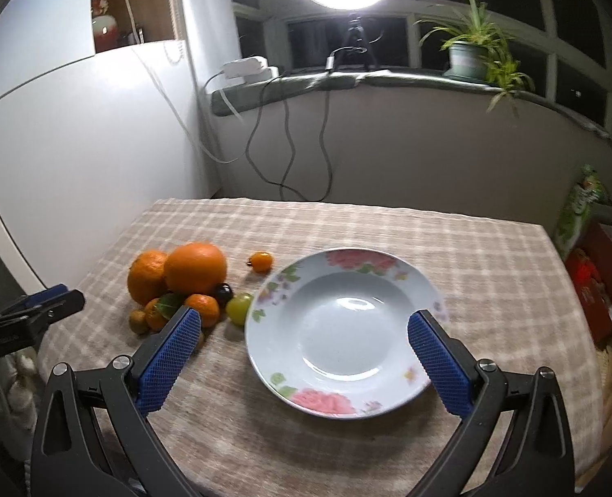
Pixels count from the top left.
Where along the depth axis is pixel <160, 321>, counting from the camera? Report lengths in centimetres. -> Estimated at 23.4 cm.
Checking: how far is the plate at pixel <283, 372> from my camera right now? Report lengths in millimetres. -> 186 mm.
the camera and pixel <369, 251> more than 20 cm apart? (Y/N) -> Y
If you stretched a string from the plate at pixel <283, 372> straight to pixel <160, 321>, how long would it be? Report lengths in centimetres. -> The distance is about 15.1 cm.
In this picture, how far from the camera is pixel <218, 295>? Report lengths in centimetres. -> Around 26.4 cm.
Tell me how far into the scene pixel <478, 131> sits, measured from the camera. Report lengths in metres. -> Somewhere near 0.468 m.
